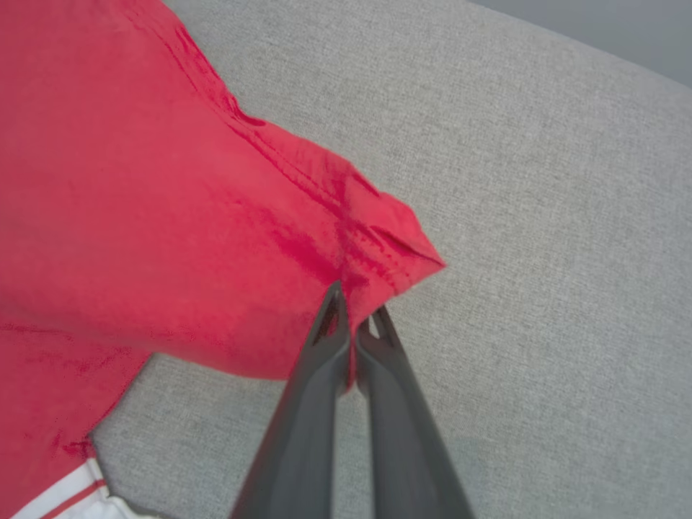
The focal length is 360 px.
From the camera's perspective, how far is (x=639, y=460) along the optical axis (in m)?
0.192

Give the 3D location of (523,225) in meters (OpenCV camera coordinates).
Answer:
(0.103, -0.020, 0.207)

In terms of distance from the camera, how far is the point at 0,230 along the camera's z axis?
166mm

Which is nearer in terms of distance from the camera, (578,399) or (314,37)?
(578,399)

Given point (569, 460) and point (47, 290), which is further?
point (569, 460)

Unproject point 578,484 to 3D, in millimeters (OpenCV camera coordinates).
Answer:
(123, 119, 186)

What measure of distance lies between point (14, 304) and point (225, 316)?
0.331 ft

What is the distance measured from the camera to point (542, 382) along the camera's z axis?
0.191m

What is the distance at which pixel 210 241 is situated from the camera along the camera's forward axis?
0.581 feet

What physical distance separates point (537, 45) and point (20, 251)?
33.9 centimetres

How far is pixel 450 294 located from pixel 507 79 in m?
0.152

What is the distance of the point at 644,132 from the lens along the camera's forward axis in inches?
9.32

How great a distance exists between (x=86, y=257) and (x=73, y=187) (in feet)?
0.128

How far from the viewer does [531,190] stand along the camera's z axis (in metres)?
0.213

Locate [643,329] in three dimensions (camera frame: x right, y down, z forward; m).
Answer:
(0.172, 0.040, 0.205)

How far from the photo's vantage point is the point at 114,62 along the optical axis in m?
0.193

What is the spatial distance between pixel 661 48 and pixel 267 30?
0.426 meters

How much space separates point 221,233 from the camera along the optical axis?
17.8 cm

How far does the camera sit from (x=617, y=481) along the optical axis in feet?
0.618

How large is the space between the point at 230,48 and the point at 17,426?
0.232 metres
